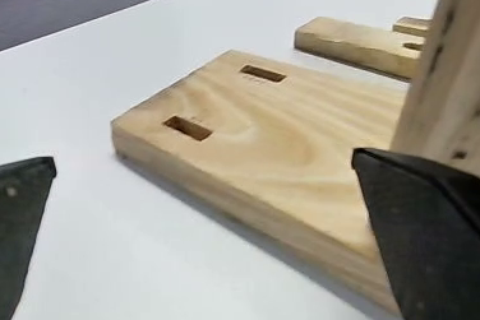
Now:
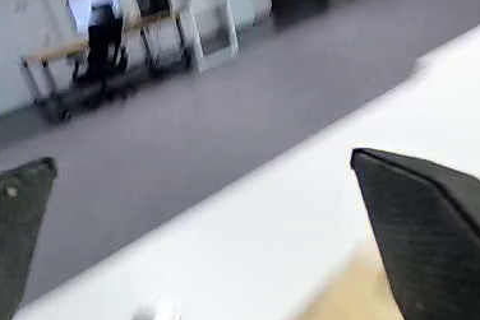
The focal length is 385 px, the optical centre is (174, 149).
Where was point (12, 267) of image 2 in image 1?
on the gripper
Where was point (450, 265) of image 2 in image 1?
on the gripper
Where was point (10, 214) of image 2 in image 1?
on the gripper
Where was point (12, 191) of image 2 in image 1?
on the gripper
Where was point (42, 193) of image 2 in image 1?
on the gripper
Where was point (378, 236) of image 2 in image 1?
on the gripper
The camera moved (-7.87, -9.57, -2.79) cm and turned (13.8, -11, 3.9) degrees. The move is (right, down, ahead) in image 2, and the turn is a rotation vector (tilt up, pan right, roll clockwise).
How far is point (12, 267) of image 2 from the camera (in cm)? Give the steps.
Match in image 1: it moves with the camera, so can't triangulate
Depth ~ 7.8 cm
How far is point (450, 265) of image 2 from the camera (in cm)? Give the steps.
Match in image 1: it moves with the camera, so can't triangulate
Depth ~ 6.4 cm
